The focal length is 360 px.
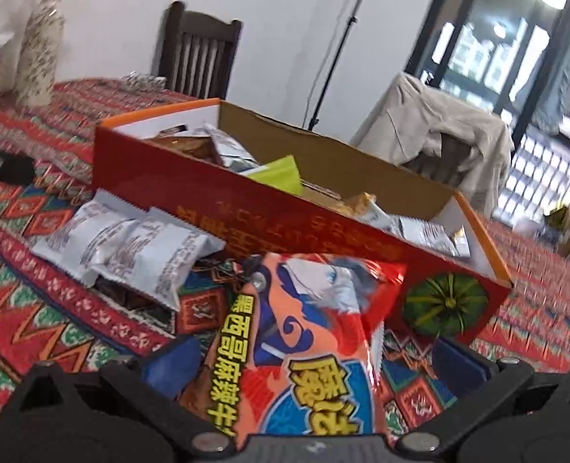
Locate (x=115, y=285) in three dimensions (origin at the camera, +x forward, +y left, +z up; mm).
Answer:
(203, 106, -32)

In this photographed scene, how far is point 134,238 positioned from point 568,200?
431.1cm

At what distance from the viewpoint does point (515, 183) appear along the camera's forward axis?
3201 mm

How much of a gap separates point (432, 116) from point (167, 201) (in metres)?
1.09

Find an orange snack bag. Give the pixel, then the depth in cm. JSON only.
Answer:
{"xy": [311, 338], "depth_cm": 14.8}

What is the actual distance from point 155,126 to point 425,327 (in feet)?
0.96

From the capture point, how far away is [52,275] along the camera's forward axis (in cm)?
19.1

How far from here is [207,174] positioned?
226 millimetres

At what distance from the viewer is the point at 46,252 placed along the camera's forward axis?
201 mm

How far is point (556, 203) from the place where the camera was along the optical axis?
10.184ft

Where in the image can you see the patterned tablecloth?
(5, 305)

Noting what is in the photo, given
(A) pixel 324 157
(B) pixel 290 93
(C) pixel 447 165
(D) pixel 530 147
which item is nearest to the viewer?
(A) pixel 324 157

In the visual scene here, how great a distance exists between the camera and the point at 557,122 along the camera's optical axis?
1.90 m

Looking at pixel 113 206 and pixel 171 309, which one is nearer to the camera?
pixel 171 309

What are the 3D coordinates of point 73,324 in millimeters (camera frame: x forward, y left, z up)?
(167, 117, -49)

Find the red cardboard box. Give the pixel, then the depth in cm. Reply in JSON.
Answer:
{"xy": [297, 218], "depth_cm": 22.3}

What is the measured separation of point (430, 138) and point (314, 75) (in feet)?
3.15

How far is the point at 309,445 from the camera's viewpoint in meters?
0.05

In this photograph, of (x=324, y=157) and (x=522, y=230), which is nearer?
(x=324, y=157)

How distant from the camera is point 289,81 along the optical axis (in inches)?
73.98
